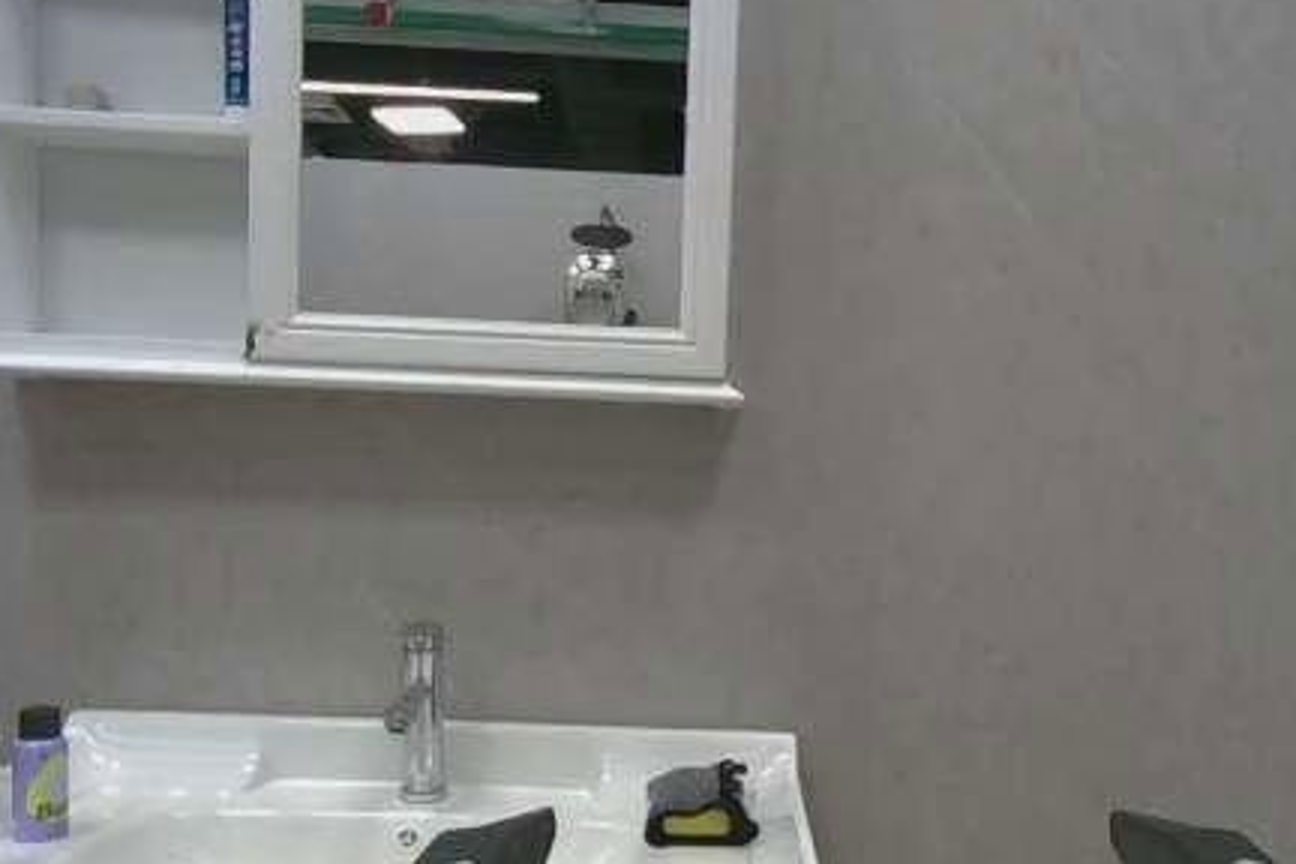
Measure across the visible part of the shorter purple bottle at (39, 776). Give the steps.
Physical size ≈ 12.6 cm
Edge pixels: (39, 706), (39, 841)
Apparent size = 841 - 706 = 135 px
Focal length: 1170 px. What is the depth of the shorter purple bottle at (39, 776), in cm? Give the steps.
Distance = focal length · physical size / apparent size = 1170 · 12.6 / 135 = 109.2 cm
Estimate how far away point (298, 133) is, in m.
1.147
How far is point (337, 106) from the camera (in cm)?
116.0
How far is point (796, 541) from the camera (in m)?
1.320
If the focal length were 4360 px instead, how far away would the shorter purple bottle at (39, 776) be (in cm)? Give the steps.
Distance = focal length · physical size / apparent size = 4360 · 12.6 / 135 = 406.9 cm
